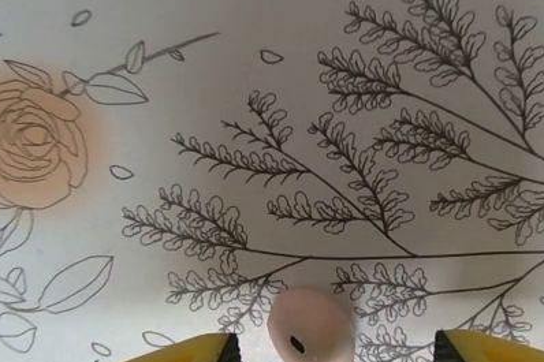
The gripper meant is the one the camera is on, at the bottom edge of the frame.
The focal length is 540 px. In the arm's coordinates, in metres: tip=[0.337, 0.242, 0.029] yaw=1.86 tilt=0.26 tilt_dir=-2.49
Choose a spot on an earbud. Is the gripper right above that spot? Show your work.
Earbud: pixel (310, 331)
Spot straight below the gripper: (343, 319)
Offset right in the image ~ -0.007 m
Offset up in the image ~ -0.002 m
Image right, in the arm's axes = (cos(yaw), sin(yaw)) = (cos(1.86), sin(1.86)) = (-0.285, 0.958)
Image up, in the arm's axes = (-sin(yaw), cos(yaw)) = (-0.958, -0.285)
Move = offset right * image right + offset up * image up = -0.007 * (-0.285, 0.958) + (-0.002) * (-0.958, -0.285) = (0.004, -0.006) m
Goal = tip + move = (0.337, 0.242) + (0.004, -0.006) = (0.341, 0.236) m
Length of the move = sqrt(0.004**2 + (-0.006)**2) = 0.007 m
Lined up (within 0.02 m)? 0.007 < 0.02, so yes
